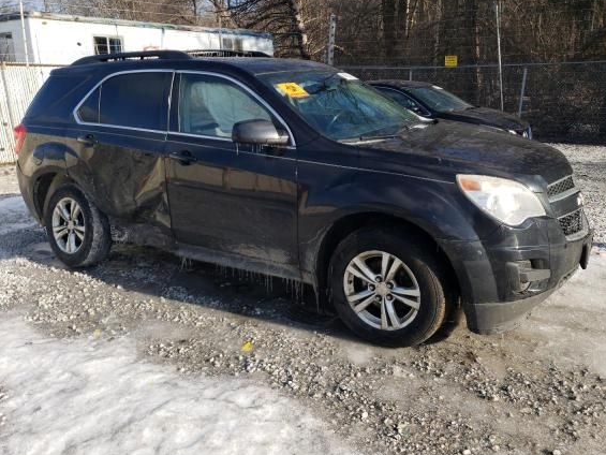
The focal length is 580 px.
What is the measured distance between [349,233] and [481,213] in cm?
92

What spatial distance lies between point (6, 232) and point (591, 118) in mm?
13263

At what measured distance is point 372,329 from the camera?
3.91 metres

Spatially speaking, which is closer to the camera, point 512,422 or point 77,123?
point 512,422

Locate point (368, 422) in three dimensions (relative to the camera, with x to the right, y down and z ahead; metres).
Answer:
(0.35, 1.04, 3.12)

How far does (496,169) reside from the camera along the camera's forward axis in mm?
3591

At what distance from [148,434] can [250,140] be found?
2003mm

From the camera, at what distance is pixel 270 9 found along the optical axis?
2101 cm

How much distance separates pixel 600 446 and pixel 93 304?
3.77m

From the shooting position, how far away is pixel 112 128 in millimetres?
5114

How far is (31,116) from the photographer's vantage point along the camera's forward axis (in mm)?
5798

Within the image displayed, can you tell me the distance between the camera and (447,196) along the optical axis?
3.54m

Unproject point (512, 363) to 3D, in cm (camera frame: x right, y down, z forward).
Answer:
(134, 87, 370)

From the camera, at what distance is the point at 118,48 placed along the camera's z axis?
61.9 feet

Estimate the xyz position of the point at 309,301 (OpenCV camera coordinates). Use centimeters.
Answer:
(5, 60, 479)

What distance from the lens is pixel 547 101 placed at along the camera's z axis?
48.8ft

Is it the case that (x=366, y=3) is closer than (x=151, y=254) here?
No

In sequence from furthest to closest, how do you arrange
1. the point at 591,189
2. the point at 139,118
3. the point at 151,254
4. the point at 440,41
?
the point at 440,41, the point at 591,189, the point at 151,254, the point at 139,118

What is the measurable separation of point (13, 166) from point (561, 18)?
14.0 m

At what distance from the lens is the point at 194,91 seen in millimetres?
4662

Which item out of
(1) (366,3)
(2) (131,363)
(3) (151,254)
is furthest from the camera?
(1) (366,3)

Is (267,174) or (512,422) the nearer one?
(512,422)

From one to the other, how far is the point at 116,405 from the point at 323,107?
8.21 feet
